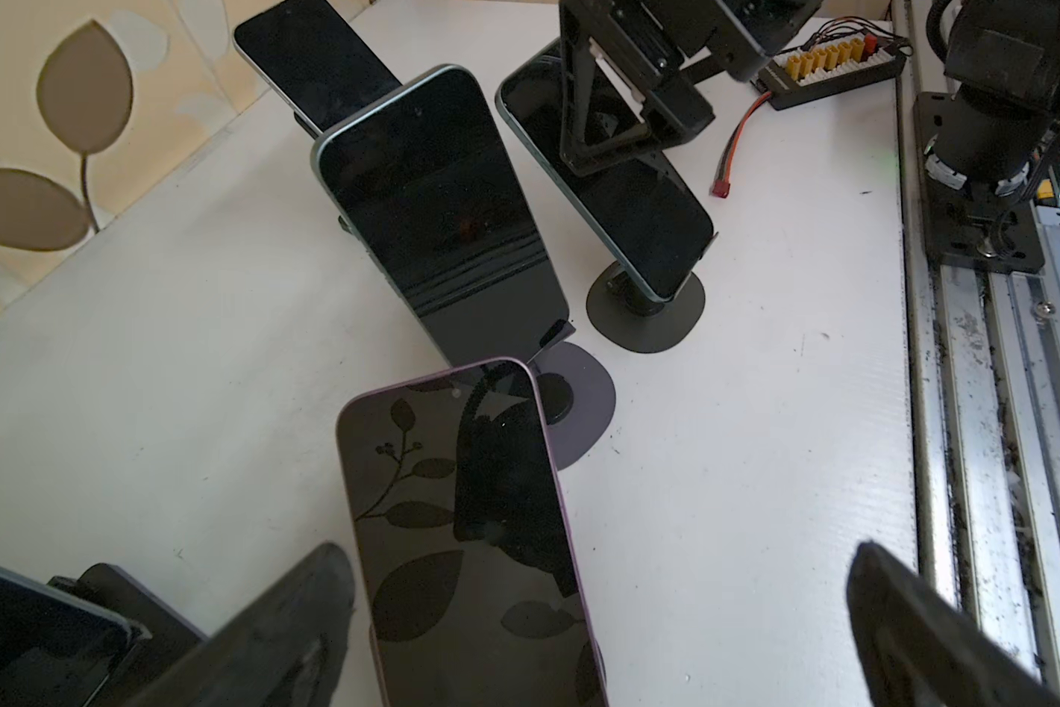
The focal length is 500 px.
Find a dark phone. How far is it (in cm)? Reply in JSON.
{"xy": [416, 170], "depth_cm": 19.9}
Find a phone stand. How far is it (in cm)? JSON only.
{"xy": [639, 322], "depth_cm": 34.8}
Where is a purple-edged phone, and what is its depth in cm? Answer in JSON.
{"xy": [485, 652], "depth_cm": 16.3}
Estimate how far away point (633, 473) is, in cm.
28.9
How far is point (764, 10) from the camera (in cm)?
18.1
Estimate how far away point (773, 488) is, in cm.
27.7
